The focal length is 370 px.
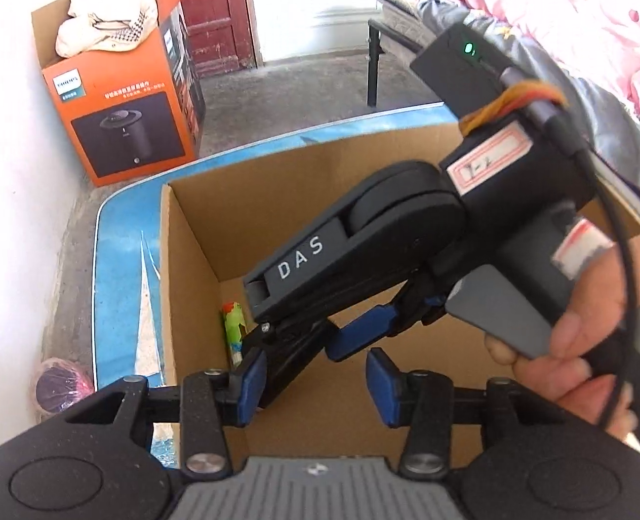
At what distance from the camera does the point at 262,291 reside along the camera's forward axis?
14.6 centimetres

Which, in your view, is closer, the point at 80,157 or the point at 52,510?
the point at 52,510

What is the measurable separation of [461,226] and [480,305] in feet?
0.12

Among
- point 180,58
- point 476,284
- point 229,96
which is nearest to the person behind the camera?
point 476,284

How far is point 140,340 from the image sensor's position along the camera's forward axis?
28.2 cm

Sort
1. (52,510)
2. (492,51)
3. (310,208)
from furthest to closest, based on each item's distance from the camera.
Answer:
1. (310,208)
2. (492,51)
3. (52,510)

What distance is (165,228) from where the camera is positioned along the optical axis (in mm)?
201

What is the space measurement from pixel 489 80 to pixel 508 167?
3.6 centimetres

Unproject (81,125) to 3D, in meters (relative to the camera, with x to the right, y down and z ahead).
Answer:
(-0.799, -0.460, 0.996)

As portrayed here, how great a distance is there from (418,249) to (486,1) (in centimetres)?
90.9

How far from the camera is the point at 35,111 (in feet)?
2.88

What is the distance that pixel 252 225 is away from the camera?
279 millimetres

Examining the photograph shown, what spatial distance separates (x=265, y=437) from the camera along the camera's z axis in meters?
0.23

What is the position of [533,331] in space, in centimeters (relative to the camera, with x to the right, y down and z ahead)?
(8.1, 2.6, 12.1)

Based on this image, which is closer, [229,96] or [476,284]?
[476,284]

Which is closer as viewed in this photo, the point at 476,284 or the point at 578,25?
the point at 476,284

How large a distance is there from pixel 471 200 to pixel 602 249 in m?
0.05

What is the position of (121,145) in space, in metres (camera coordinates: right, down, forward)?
(-0.685, -0.401, 1.107)

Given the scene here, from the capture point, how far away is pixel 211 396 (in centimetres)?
8.5

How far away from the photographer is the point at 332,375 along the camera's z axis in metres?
0.26

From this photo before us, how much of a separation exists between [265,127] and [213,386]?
1.39 meters

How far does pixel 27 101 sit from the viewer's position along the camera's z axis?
83.0 cm

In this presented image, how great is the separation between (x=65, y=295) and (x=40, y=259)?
138 mm
